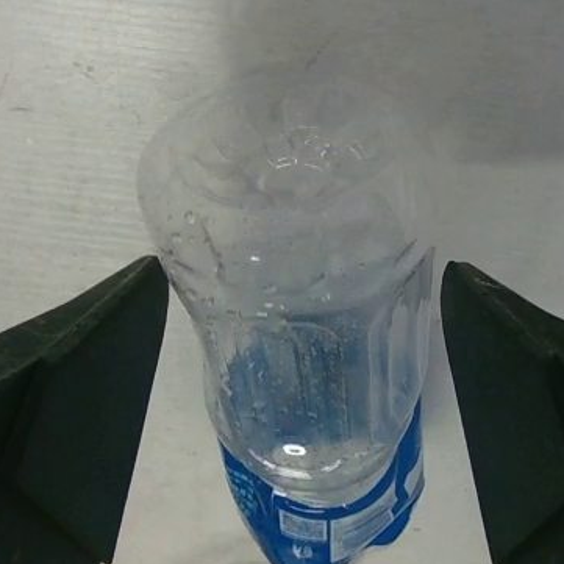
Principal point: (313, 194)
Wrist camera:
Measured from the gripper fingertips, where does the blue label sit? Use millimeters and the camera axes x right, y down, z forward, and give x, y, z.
[0, 78, 23]
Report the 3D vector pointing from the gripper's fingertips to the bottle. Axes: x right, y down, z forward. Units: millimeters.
[-6, -16, 28]
